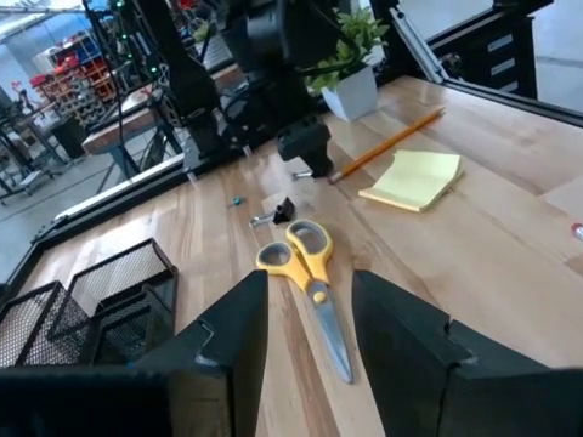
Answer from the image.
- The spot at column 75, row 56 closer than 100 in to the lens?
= no
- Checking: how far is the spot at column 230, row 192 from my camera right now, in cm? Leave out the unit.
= 58.9
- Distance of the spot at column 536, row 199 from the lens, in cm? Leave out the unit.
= 32.7
